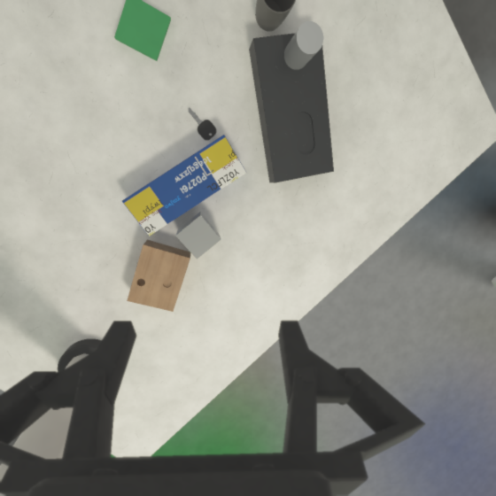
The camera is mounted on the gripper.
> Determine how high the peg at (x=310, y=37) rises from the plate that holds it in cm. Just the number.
5
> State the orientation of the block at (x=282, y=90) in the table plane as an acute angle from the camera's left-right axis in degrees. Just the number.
80
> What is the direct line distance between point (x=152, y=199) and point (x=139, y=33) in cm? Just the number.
22
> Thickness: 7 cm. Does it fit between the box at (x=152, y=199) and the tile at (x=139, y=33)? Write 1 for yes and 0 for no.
1
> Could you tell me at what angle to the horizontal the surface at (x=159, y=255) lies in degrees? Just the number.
1
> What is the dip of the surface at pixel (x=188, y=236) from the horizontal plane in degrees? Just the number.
0
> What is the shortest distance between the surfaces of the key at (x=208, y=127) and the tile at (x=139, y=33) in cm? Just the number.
7
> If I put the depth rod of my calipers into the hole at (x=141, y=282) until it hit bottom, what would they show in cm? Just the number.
1
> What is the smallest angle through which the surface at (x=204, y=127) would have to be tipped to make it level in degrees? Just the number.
1
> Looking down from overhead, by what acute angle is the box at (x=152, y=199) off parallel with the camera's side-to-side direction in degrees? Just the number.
32
